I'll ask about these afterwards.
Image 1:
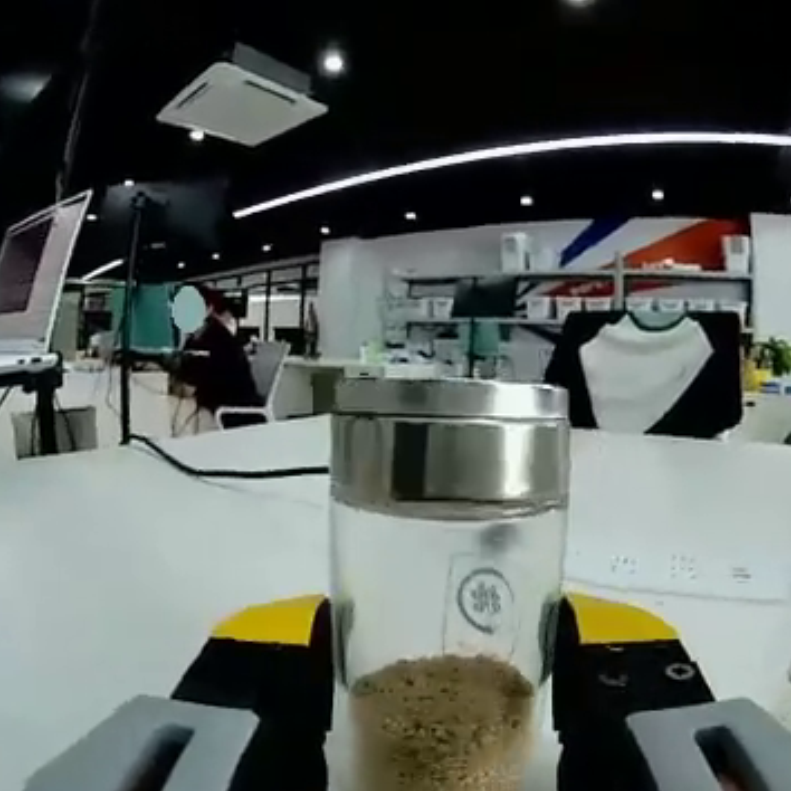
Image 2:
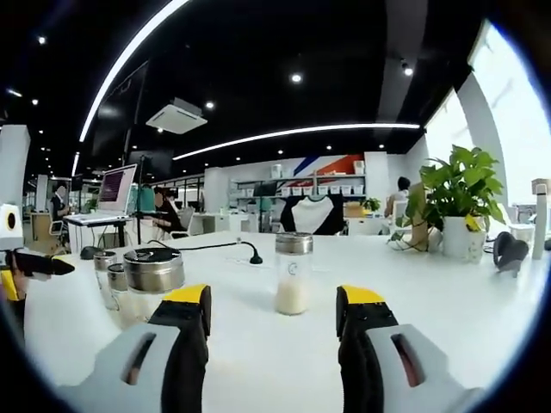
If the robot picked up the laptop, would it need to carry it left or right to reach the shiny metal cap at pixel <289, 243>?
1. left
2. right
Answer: 2
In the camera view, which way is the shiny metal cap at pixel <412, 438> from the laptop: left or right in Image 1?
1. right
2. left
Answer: 1
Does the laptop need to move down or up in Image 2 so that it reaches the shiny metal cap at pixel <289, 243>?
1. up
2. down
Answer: 2
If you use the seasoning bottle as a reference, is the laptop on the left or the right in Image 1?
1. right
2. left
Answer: 2
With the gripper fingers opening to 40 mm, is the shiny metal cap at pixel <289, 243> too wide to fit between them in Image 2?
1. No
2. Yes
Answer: 1
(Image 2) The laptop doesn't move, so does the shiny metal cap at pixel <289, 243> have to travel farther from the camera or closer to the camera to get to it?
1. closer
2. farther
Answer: 2
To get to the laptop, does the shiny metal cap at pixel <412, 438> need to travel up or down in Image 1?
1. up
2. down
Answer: 1
